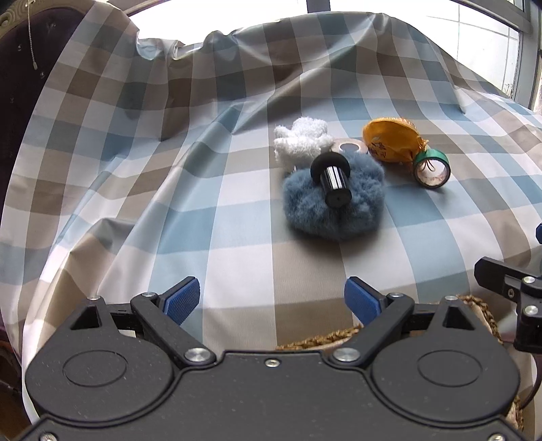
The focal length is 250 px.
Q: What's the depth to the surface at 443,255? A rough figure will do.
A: 20 centimetres
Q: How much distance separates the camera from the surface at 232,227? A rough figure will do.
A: 26 centimetres
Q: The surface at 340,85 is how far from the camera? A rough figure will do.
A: 42 centimetres
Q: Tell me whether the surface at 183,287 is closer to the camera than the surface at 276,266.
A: Yes
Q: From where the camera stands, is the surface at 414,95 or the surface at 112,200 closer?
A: The surface at 112,200
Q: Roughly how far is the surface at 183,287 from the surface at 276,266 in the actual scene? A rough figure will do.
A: 11 centimetres
